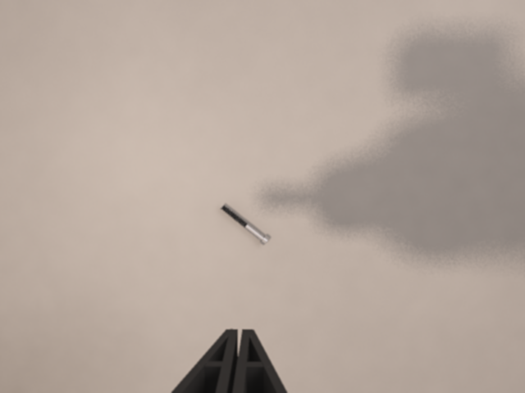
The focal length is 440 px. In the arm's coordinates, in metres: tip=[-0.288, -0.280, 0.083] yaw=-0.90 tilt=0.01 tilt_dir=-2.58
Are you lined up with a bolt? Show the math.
Bolt: pixel (246, 226)
Spot straight below the gripper: (254, 236)
Gap right in the picture ≈ -0.003 m
Gap up in the picture ≈ 0.005 m
Picture right, in the arm's axes = (cos(yaw), sin(yaw)) = (cos(-0.90), sin(-0.90)) = (0.622, -0.783)
Picture up, in the arm's axes = (-sin(yaw), cos(yaw)) = (0.783, 0.622)
Move = gap right × picture right + gap up × picture up = -0.003 × (0.622, -0.783) + 0.005 × (0.783, 0.622) = (0.002, 0.005) m
Goal = tip + move = (-0.288, -0.280) + (0.002, 0.005) = (-0.286, -0.275) m
Length of the move = √(0.002² + 0.005²) = 0.005 m
Lined up (within 0.02 m)? 0.005 < 0.02, so yes
